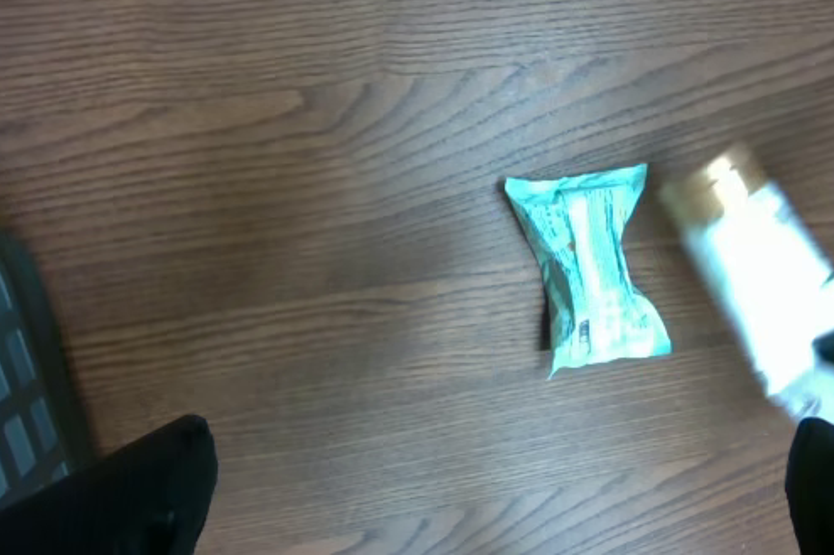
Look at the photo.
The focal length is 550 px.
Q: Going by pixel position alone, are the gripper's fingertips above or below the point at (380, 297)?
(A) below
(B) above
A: (A)
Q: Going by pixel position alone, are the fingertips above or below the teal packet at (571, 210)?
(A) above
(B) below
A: (B)
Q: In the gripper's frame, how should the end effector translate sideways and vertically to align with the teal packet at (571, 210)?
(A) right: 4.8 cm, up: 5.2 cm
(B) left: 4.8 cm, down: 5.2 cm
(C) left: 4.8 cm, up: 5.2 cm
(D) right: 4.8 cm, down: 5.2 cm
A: (D)
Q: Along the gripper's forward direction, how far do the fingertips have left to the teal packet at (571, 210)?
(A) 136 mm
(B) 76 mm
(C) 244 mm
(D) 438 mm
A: (C)
